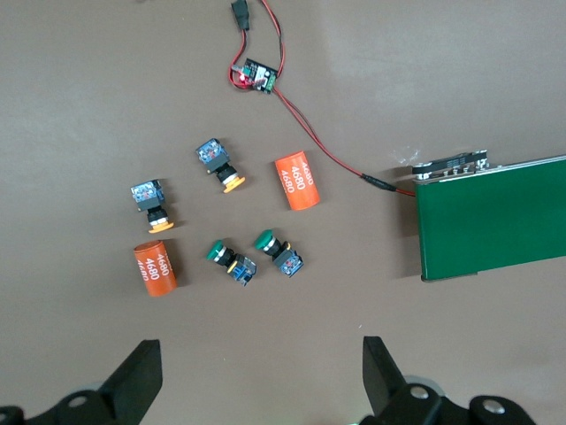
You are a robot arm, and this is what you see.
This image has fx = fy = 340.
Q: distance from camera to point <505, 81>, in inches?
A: roughly 20.4 inches
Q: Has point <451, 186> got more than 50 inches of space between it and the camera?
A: nope
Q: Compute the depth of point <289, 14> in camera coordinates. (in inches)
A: roughly 19.1 inches
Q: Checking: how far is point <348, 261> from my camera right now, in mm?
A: roughly 580 millimeters
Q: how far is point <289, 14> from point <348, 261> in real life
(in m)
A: roughly 0.390 meters
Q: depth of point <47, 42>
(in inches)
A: roughly 19.0 inches
